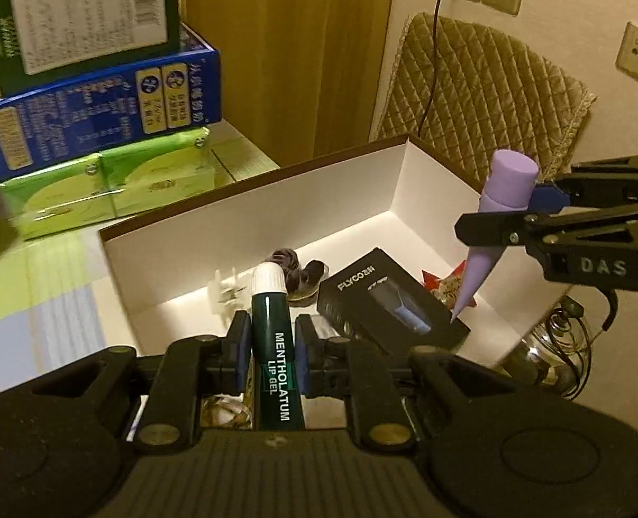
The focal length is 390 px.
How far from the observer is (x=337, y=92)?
2.641 feet

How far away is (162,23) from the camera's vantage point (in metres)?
0.31

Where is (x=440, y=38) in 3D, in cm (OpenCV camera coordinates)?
(24.5, -41.2, 64.5)

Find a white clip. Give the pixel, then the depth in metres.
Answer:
(228, 294), 0.325 metres

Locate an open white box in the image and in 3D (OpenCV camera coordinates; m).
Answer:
[336, 186], at (0.018, -0.072, 0.390)

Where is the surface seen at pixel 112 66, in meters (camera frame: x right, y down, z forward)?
(-0.198, -0.186, 0.311)

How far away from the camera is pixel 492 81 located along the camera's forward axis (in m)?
0.61

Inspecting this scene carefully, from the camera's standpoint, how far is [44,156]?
0.33 metres

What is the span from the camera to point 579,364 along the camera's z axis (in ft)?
1.77

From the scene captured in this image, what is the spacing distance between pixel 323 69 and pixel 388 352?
629 mm

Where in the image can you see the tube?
(508, 189)

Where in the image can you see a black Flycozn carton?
[389, 307]

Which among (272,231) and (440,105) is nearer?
(272,231)

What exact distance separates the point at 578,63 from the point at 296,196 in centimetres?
56.2

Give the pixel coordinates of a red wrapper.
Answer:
(445, 284)

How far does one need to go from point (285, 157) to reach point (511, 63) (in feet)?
1.65

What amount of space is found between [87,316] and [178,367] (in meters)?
0.32

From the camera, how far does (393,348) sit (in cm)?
30.6

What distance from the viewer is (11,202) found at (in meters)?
0.33

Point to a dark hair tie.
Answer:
[294,268]

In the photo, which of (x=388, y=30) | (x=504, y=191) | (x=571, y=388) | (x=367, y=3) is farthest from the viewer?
(x=388, y=30)

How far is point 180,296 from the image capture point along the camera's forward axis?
0.36 meters

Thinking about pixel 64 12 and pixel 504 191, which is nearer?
pixel 504 191
